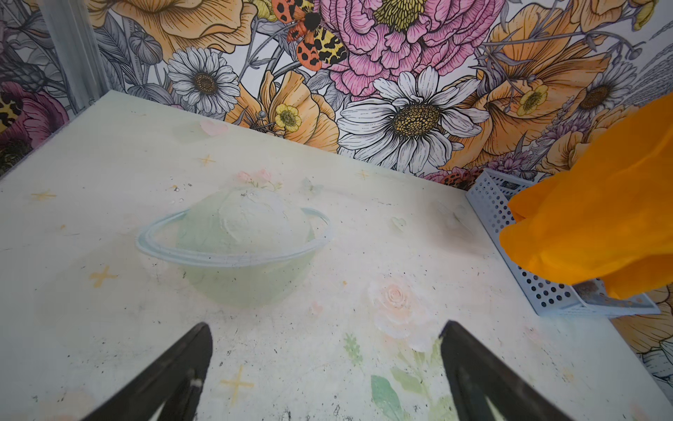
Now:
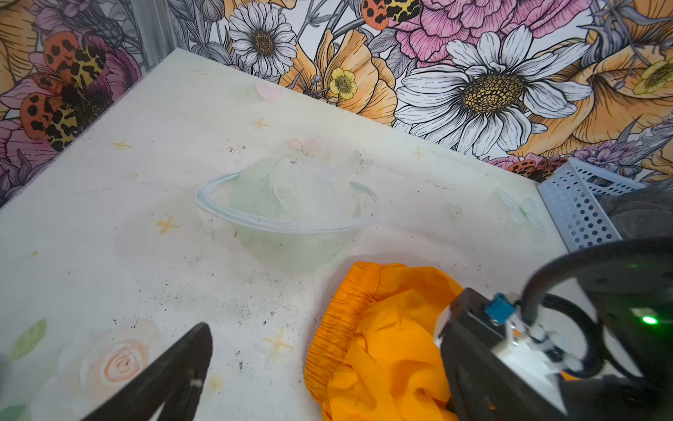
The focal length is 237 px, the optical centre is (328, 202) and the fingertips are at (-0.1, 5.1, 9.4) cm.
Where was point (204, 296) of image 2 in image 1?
[150, 348]
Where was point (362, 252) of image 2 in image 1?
[318, 273]
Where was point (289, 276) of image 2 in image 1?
[245, 310]
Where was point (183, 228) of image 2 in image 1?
[122, 277]
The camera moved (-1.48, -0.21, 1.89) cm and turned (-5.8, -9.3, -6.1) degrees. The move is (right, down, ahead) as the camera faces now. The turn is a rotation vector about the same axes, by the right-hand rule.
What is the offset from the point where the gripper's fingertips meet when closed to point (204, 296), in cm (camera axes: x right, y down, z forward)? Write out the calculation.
Match in image 1: (150, 348)
Lens distortion: small
With the camera's turn undone = (150, 348) rotated by (5.8, 9.3, 6.1) degrees = (200, 290)
Disparity in y = 290 − 296 = -6 px, too small to triangulate
Estimated depth ≈ 25.9 cm
Right of the camera ≈ -13.5 cm
Down from the camera ≈ 9.6 cm
Offset = (right, down, depth) − fingertips = (-13.5, 9.6, 25.9) − (-0.1, 5.1, 9.4) = (-13.4, 4.5, 16.5) cm
Between the fingers? no
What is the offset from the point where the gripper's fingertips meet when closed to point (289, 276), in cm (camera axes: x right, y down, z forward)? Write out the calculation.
Match in image 1: (245, 310)
Lens distortion: small
With the camera's turn undone = (245, 310) rotated by (5.8, 9.3, 6.1) degrees = (280, 272)
Disparity in x = 280 − 289 = -9 px, too small to triangulate
Estimated depth ≈ 29.6 cm
Right of the camera ≈ -4.8 cm
Down from the camera ≈ 8.6 cm
Offset = (right, down, depth) − fingertips = (-4.8, 8.6, 29.6) − (-0.1, 5.1, 9.4) = (-4.7, 3.5, 20.2) cm
Between the fingers? no
